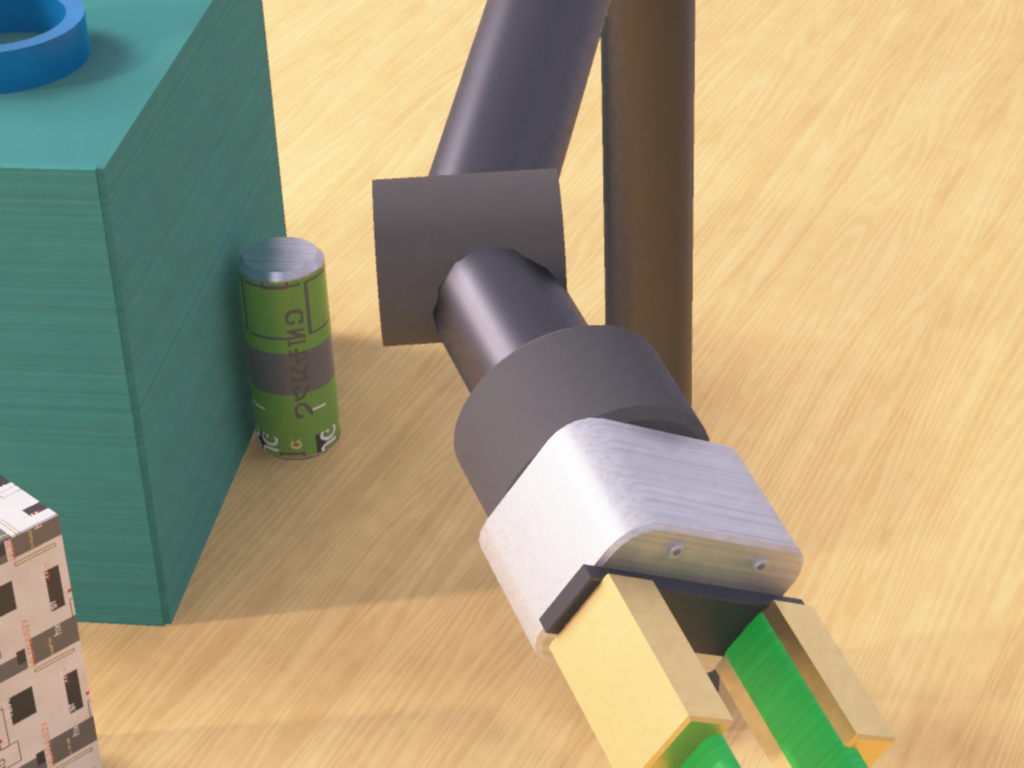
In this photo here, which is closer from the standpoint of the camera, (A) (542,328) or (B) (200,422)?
(A) (542,328)

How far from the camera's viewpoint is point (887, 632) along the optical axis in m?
1.255

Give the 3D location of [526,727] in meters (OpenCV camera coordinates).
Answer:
(0.008, 0.180, 1.199)

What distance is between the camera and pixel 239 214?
140.0cm

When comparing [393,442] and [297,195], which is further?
[297,195]

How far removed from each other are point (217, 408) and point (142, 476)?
139 mm

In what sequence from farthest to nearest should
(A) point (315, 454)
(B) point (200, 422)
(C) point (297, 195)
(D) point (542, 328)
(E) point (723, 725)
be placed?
(C) point (297, 195)
(A) point (315, 454)
(B) point (200, 422)
(D) point (542, 328)
(E) point (723, 725)

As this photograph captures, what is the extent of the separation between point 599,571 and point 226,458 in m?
0.802

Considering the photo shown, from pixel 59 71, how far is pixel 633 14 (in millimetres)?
389

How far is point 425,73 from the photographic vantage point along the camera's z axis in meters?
1.924

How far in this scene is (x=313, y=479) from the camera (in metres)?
1.407

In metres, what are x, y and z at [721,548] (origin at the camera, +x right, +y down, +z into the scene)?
(0.058, 0.046, 0.635)

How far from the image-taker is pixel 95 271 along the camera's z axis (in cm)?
116.8

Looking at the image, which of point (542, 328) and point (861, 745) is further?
point (542, 328)

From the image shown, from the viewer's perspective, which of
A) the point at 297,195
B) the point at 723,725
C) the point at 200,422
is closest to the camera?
the point at 723,725

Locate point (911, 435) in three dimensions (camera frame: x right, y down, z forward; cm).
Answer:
(24.9, 3.2, 142.2)

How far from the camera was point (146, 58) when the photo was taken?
49.39 inches

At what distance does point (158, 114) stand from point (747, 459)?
0.426 metres

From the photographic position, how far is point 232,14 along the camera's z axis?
136.7 cm

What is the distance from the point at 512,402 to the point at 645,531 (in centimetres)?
6.9

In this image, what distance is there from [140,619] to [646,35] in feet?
1.614

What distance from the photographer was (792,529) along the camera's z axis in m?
1.342

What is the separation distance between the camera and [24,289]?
46.43 inches
